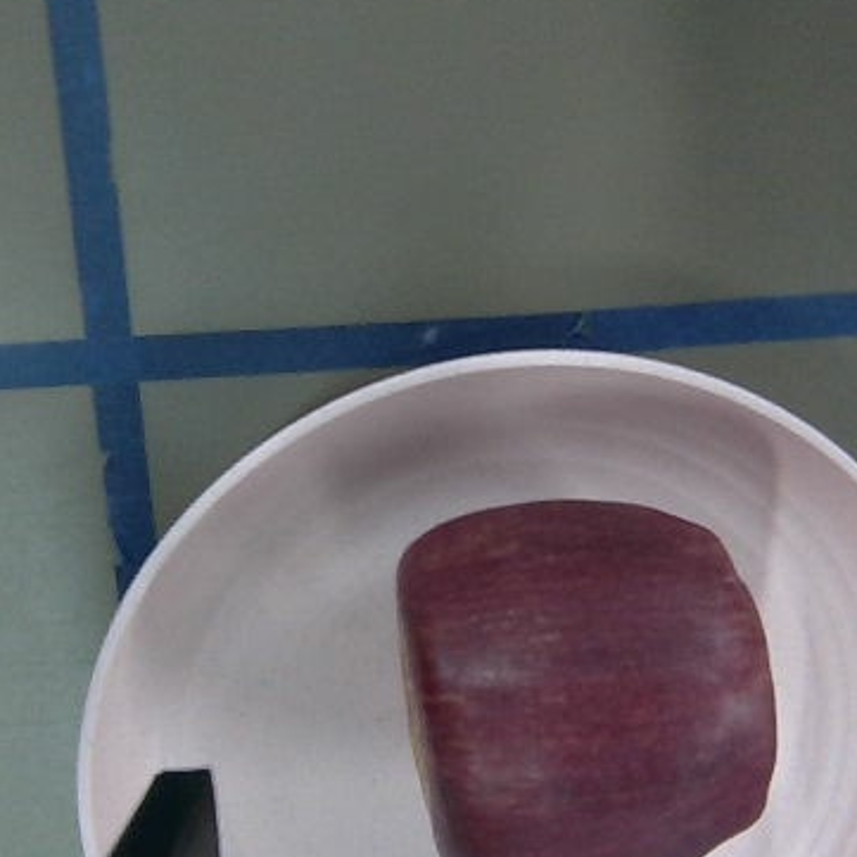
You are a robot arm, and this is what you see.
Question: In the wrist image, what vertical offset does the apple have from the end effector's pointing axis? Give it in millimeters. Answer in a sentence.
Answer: The TCP, moving up or down in the tool frame to center on the apple, needs to go 6 mm up.

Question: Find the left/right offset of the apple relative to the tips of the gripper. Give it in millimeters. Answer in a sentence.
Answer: The arm's lateral step to align the jaws with the apple is 7 mm right.

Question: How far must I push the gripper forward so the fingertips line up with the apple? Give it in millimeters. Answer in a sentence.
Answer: Counting only the direction the gripper points, the apple is ahead of the jaw tips by 27 mm.

